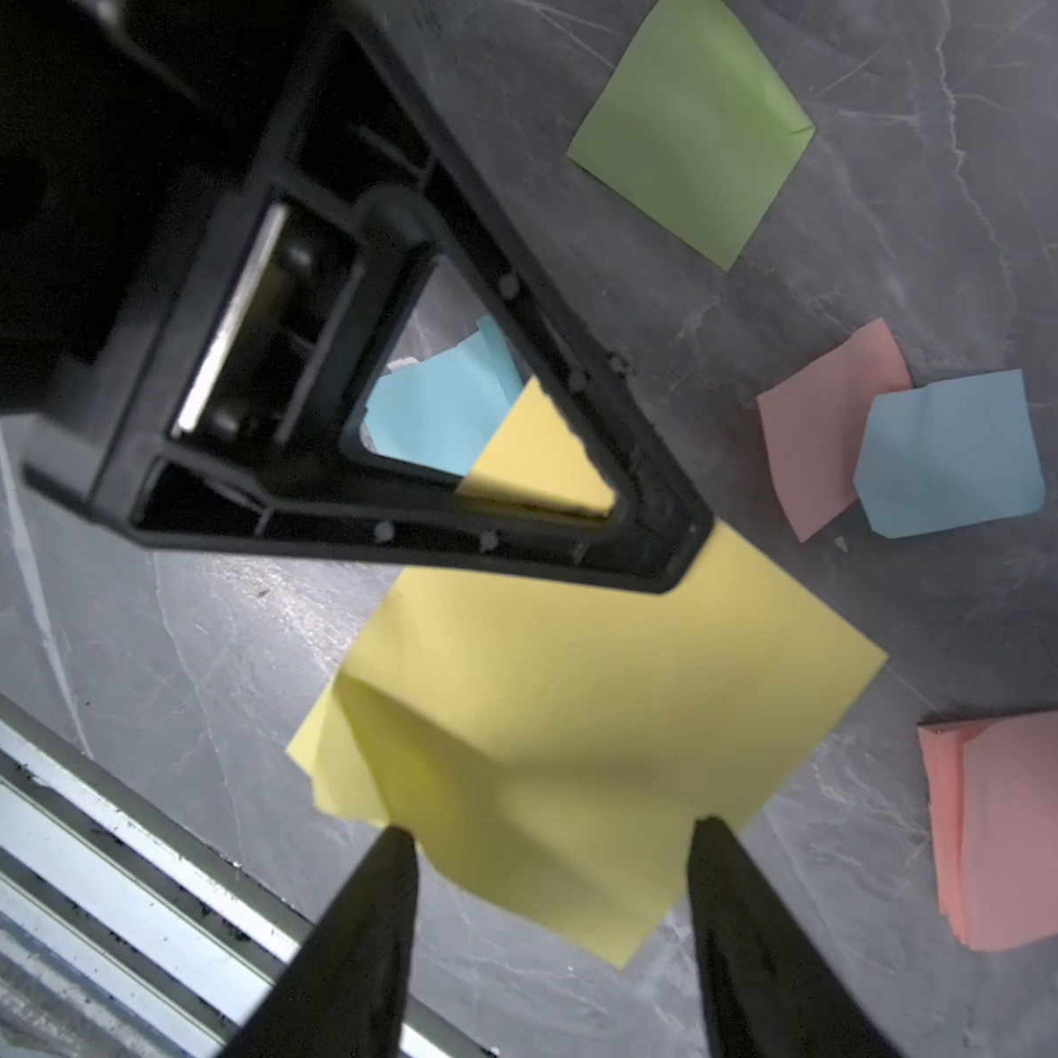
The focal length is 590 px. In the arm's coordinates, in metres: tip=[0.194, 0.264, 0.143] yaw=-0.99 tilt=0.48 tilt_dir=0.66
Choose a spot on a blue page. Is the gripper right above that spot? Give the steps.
Blue page: pixel (948, 465)
Where the gripper would land: (542, 830)
Gap right in the image ≈ 0.145 m
Gap up in the image ≈ 0.071 m
Image right, in the arm's axes = (cos(yaw), sin(yaw)) = (cos(-0.99), sin(-0.99)) = (0.549, -0.836)
Image up, in the arm's axes = (-sin(yaw), cos(yaw)) = (0.836, 0.549)
Move = gap right · image right + gap up · image up = 0.145 · (0.549, -0.836) + 0.071 · (0.836, 0.549) = (0.139, -0.082) m
New position = tip + move = (0.194, 0.264) + (0.139, -0.082) = (0.333, 0.182) m
Distance to move = √(0.139² + (-0.082)²) = 0.161 m
Lined up (within 0.02 m)? 0.161 ≥ 0.02, so no
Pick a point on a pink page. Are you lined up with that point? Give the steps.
Pink page: pixel (813, 409)
Where the gripper would land: (542, 830)
Gap right in the image ≈ 0.096 m
Gap up in the image ≈ 0.091 m
Image right, in the arm's axes = (cos(yaw), sin(yaw)) = (cos(-0.99), sin(-0.99)) = (0.549, -0.836)
Image up, in the arm's axes = (-sin(yaw), cos(yaw)) = (0.836, 0.549)
Move = gap right · image right + gap up · image up = 0.096 · (0.549, -0.836) + 0.091 · (0.836, 0.549) = (0.129, -0.030) m
New position = tip + move = (0.194, 0.264) + (0.129, -0.030) = (0.323, 0.234) m
Distance to move = √(0.129² + (-0.030)²) = 0.132 m
Lined up (within 0.02 m)? 0.132 ≥ 0.02, so no
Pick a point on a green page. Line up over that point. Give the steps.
Green page: pixel (696, 134)
Where the gripper would land: (542, 830)
Gap right in the image ≈ 0.052 m
Gap up in the image ≈ 0.186 m
Image right, in the arm's axes = (cos(yaw), sin(yaw)) = (cos(-0.99), sin(-0.99)) = (0.549, -0.836)
Image up, in the arm's axes = (-sin(yaw), cos(yaw)) = (0.836, 0.549)
Move = gap right · image right + gap up · image up = 0.052 · (0.549, -0.836) + 0.186 · (0.836, 0.549) = (0.184, 0.059) m
New position = tip + move = (0.194, 0.264) + (0.184, 0.059) = (0.378, 0.323) m
Distance to move = √(0.184² + 0.059²) = 0.193 m
Lined up before moving (within 0.02 m)? 0.193 ≥ 0.02, so no
